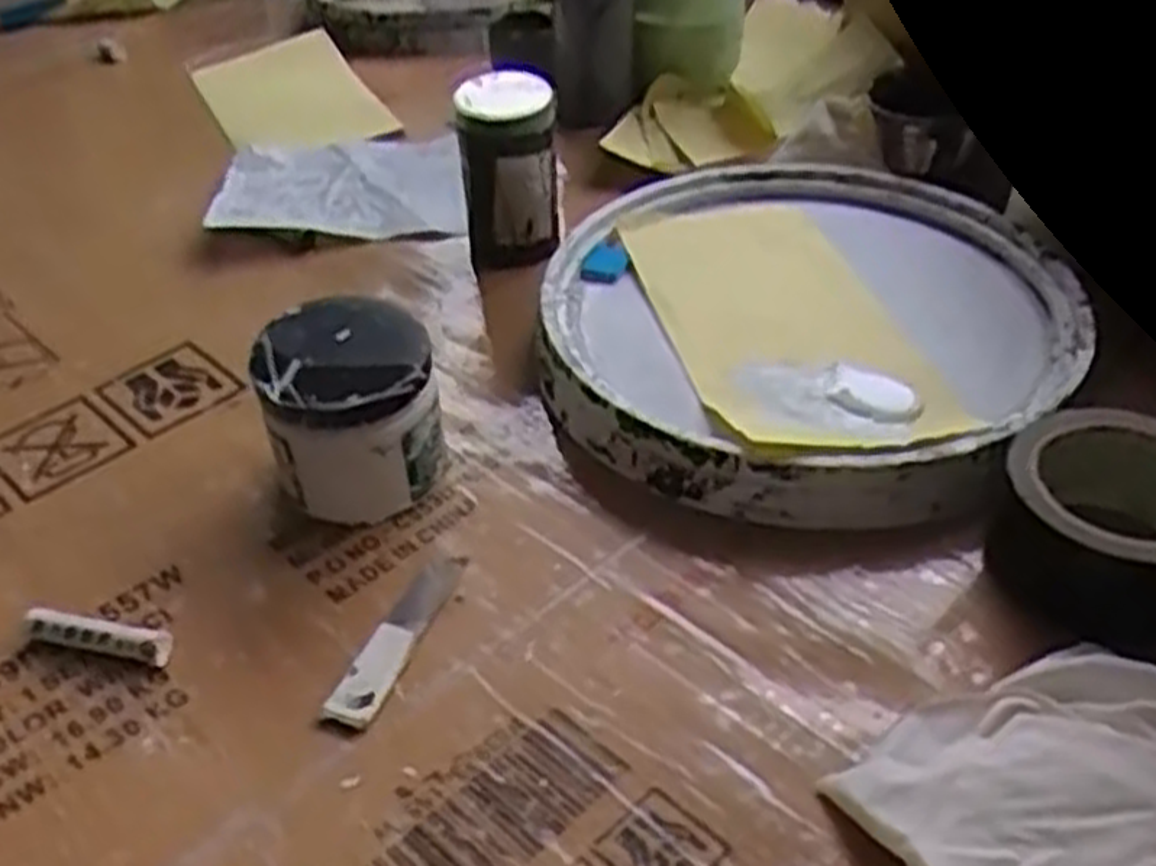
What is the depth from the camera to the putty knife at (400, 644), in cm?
49.2
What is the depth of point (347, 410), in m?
0.517
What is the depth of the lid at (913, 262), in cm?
62.7
